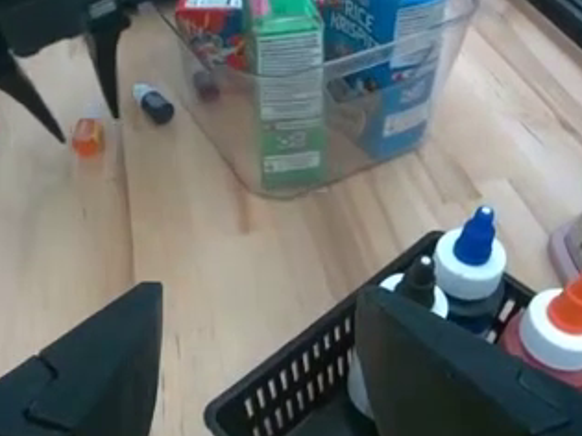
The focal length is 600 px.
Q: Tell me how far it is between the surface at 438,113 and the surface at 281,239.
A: 6.8 inches
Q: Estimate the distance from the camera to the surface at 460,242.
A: 9.8 inches
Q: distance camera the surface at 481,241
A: 9.6 inches
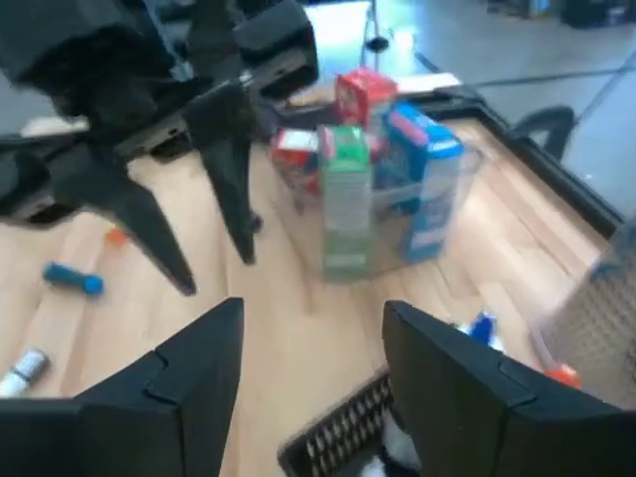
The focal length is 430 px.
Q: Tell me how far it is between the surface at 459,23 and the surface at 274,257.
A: 162.4 inches
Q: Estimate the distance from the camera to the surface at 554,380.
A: 2.7 inches
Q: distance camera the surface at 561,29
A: 143.2 inches
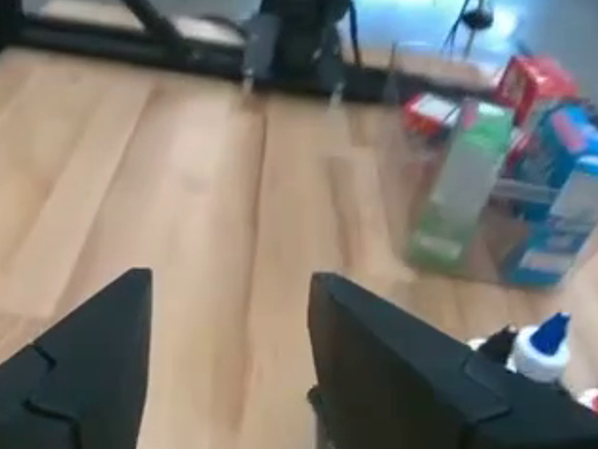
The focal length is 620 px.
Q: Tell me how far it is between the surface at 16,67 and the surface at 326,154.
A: 14.9 inches
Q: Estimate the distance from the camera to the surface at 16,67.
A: 26.5 inches
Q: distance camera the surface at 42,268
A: 17.6 inches
